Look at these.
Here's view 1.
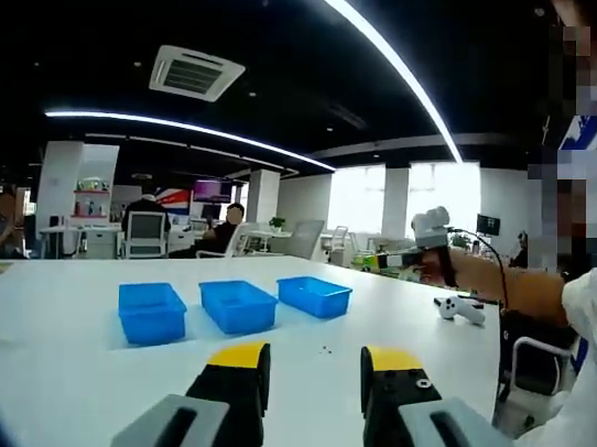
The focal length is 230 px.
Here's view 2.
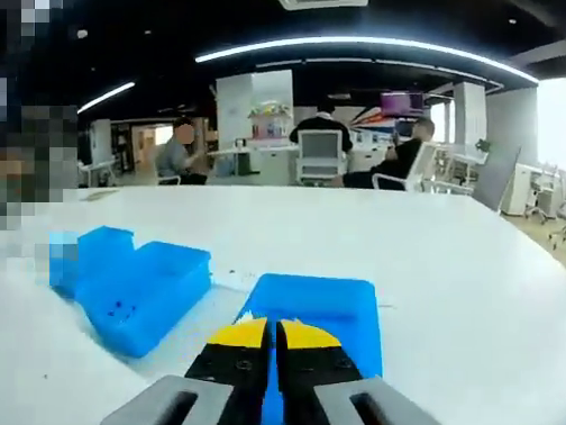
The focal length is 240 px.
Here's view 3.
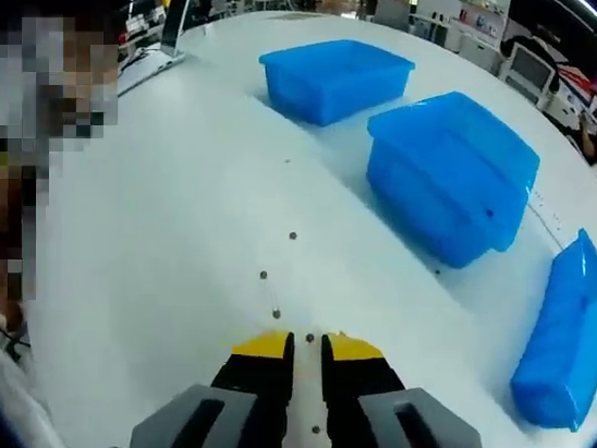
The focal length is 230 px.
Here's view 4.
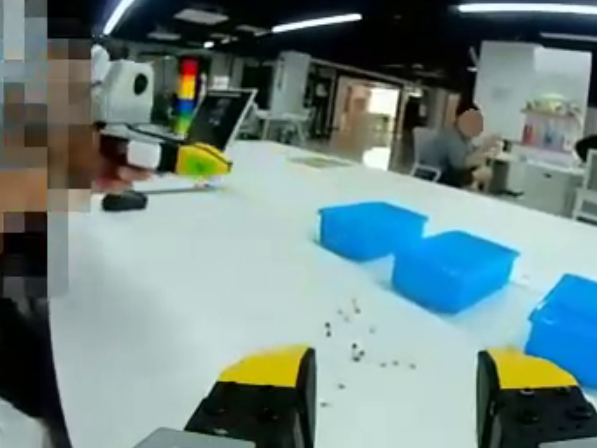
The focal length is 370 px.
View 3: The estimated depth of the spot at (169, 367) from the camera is 0.11 metres.
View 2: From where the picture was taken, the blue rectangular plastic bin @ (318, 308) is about 0.26 metres away.
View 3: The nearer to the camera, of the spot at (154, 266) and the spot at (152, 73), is the spot at (154, 266).
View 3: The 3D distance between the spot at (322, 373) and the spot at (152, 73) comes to 0.64 metres.
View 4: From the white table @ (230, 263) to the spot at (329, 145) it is 4.18 metres.
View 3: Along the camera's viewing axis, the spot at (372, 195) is 0.17 metres out.
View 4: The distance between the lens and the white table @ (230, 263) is 0.50 metres.
